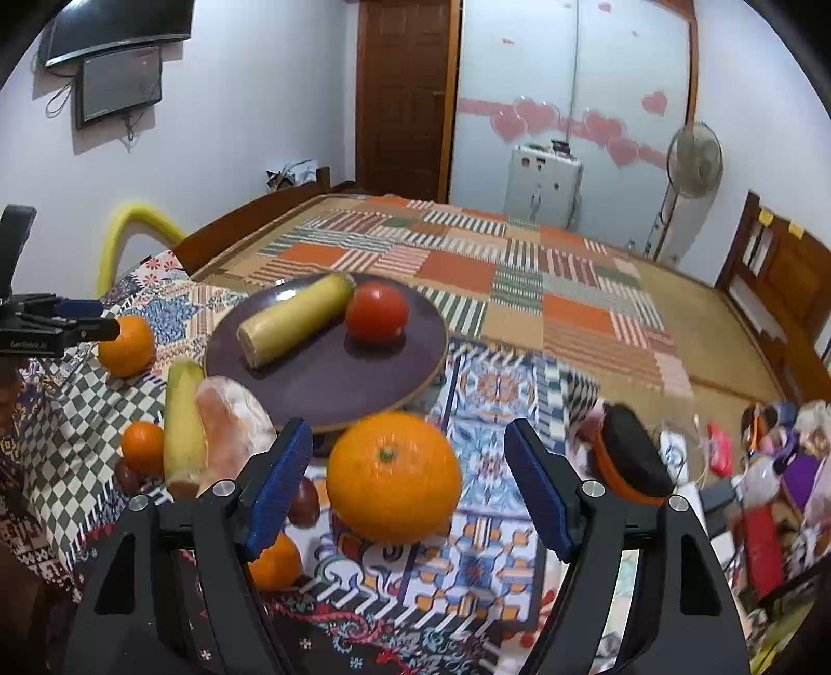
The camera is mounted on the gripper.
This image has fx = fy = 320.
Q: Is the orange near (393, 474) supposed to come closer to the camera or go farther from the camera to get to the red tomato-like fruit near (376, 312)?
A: farther
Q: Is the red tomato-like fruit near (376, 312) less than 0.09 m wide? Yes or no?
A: Yes
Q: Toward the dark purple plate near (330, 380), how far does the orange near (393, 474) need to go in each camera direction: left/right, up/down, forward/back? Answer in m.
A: 0.05 to the left, then 0.03 up, then 0.10 forward
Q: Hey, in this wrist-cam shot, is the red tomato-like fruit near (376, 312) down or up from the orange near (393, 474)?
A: up
